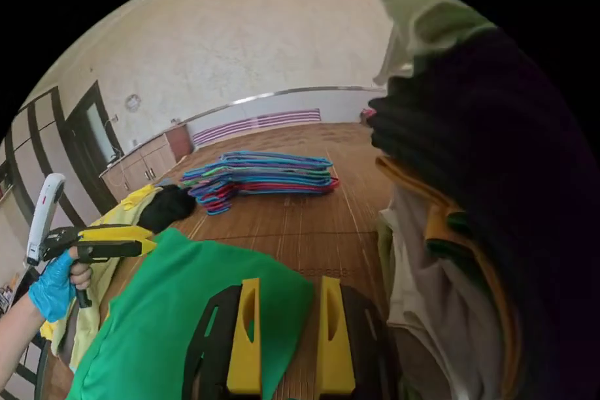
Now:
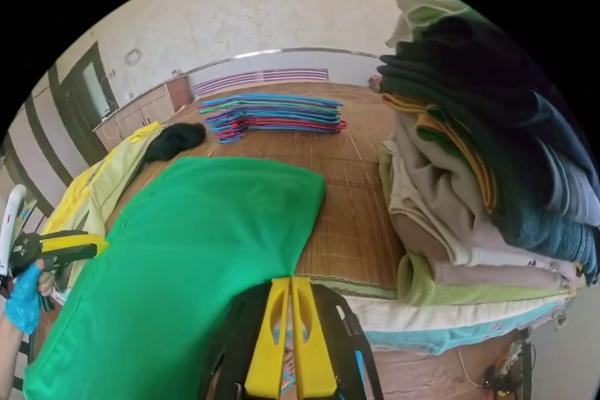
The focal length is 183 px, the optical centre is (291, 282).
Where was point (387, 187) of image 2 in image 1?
[387, 277]
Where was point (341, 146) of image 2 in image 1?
[334, 210]
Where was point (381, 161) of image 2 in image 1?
[380, 234]
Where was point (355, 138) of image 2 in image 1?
[349, 197]
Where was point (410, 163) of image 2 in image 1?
[415, 259]
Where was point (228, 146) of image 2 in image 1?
[216, 219]
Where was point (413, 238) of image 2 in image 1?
[413, 364]
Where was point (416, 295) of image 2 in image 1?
out of view
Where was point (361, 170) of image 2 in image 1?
[357, 246]
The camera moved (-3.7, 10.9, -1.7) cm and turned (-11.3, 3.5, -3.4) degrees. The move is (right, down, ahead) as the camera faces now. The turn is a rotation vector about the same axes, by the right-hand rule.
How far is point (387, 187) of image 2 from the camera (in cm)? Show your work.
In image 1: (387, 277)
Lens distortion: too large to triangulate
Depth by eye ≈ 25.9 cm
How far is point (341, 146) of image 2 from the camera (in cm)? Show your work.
In image 1: (334, 210)
Lens distortion: too large to triangulate
Depth by eye ≈ 36.7 cm
